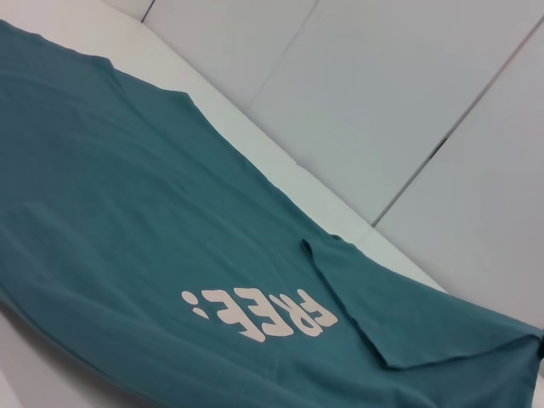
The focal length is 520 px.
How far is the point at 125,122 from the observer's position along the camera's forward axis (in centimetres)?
58.9

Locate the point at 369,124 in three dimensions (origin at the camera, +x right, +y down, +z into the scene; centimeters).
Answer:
(19.6, -15.9, 99.1)

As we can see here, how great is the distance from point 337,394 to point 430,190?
611 millimetres

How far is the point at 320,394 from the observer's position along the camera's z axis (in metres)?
0.377

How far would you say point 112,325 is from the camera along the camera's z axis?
282mm

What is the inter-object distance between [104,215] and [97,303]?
11.2cm

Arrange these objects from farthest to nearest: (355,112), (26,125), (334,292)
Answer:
(355,112) → (334,292) → (26,125)

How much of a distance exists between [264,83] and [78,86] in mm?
583

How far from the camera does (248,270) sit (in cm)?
46.2

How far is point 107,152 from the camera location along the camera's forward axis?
0.488 m

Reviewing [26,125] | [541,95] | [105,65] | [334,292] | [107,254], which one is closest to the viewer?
[107,254]

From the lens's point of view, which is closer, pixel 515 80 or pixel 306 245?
pixel 306 245

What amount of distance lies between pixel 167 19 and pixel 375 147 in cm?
62.7

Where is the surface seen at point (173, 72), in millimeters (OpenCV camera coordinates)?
(-183, -267, 1030)

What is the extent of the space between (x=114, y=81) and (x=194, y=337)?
0.473 meters

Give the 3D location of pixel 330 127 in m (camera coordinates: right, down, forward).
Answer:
(0.127, -0.160, 1.033)

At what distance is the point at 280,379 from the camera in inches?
14.22

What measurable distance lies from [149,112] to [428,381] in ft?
1.504

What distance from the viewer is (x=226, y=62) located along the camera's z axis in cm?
117.6

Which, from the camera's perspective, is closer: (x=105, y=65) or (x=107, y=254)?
(x=107, y=254)

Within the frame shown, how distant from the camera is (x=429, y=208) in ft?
3.038

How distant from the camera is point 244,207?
0.593 m
